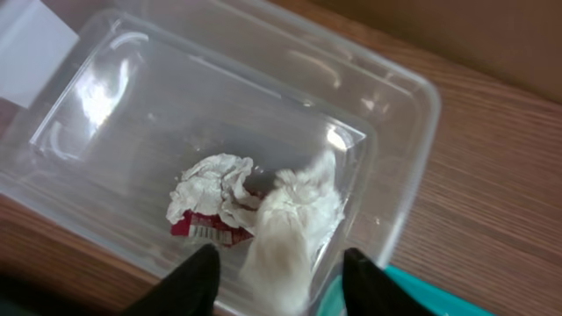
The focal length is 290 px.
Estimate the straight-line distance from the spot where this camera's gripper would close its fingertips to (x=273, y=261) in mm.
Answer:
120

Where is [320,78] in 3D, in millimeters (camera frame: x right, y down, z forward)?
(33, -68, 241)

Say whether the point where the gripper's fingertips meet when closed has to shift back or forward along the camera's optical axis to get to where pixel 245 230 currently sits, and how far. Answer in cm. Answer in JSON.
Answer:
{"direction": "forward", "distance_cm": 13.1}

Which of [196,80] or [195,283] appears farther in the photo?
[196,80]

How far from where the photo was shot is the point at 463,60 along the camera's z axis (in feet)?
1.024

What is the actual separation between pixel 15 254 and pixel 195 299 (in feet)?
0.933

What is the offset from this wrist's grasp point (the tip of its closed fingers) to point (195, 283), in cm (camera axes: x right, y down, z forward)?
(-2.0, -0.3, -2.5)

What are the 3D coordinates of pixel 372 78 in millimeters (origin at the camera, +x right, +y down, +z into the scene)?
(67, -59, 208)

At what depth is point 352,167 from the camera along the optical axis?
27.6cm

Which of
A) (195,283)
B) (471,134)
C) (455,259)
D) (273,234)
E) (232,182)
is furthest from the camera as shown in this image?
(471,134)

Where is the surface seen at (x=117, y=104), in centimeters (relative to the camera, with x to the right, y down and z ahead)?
(-16.4, -5.5, 28.2)

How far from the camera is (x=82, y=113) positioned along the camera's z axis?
0.278 m

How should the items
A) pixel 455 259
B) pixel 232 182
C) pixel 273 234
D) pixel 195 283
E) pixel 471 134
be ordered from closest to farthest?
pixel 195 283 → pixel 273 234 → pixel 232 182 → pixel 455 259 → pixel 471 134

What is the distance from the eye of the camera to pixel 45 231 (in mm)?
256

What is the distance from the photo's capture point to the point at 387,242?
16.6 cm

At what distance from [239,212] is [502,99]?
1.015ft

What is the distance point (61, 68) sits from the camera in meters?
0.266

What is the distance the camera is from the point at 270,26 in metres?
0.208

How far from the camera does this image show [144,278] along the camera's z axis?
253 millimetres

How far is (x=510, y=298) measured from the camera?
0.871ft

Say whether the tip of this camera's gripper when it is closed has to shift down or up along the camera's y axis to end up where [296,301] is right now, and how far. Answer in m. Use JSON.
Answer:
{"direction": "down", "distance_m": 0.069}

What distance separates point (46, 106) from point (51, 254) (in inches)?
5.43

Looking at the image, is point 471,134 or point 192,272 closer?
point 192,272

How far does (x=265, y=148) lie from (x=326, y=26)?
6.17 inches

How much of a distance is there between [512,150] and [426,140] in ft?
0.629

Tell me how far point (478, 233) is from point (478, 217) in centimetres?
1.5

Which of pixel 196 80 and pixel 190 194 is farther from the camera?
pixel 196 80
